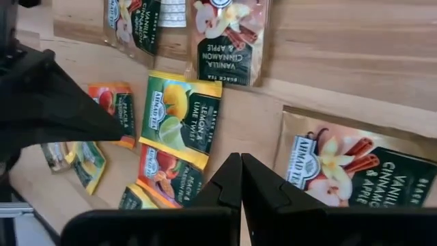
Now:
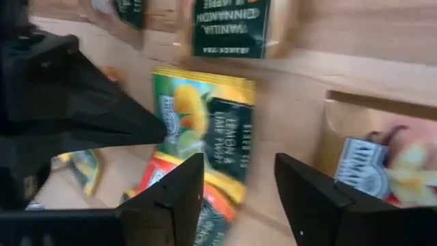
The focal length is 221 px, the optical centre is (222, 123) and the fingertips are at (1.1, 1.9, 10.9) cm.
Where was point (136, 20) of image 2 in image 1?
[151, 49]
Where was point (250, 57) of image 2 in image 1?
[240, 84]
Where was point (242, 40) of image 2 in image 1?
[234, 73]
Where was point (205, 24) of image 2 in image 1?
[209, 61]
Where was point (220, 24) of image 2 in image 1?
[219, 62]
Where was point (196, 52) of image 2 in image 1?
[200, 77]
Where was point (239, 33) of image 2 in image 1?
[232, 69]
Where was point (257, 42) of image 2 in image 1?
[243, 76]
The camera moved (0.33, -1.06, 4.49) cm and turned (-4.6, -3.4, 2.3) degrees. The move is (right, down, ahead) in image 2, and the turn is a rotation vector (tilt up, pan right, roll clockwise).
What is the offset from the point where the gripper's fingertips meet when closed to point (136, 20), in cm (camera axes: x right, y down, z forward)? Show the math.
Same point in image 1: (151, 49)
Lens distortion: small
Without the rotation = (151, 49) rotated by (4.6, 3.4, -2.3) degrees = (160, 33)
Disparity in x = 160 − 136 = 24 px
Pixels from centre = 160 − 222 = -62 px
Depth = (focal length × move right − pixels from centre × move ahead) / disparity = (221 × 0.33 − (-62) × 4.49) / 24 = (72.93 − (-278.38)) / 24 = 351.31 / 24 = 14.6 cm
Right of the camera = (x − centre x) × depth / focal length = (136 − 222) × 14.6 / 221 = -5.7 cm
Down from the camera = (y − centre y) × depth / focal length = (20 − 123) × 14.6 / 221 = -6.8 cm
Offset = (right, down, depth) − fingertips = (-5.7, -6.8, 14.6) − (1.1, 1.9, 10.9) = (-6.8, -8.7, 3.7) cm
Between the fingers? no
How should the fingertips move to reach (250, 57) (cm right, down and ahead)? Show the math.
Same point in image 1: (240, 84)
Lens distortion: small
Without the rotation = (240, 84) rotated by (4.6, 3.4, -2.3) degrees = (252, 64)
Disparity in y = 64 − 57 = 7 px, too small to triangulate
Depth ≈ 9.4 cm
Right of the camera = (x − centre x) × depth / focal length = (250 − 222) × 9.4 / 221 = 1.2 cm
Down from the camera = (y − centre y) × depth / focal length = (57 − 123) × 9.4 / 221 = -2.8 cm
Offset = (right, down, depth) − fingertips = (1.2, -2.8, 9.4) − (1.1, 1.9, 10.9) = (0.1, -4.7, -1.5) cm
Between the fingers? no
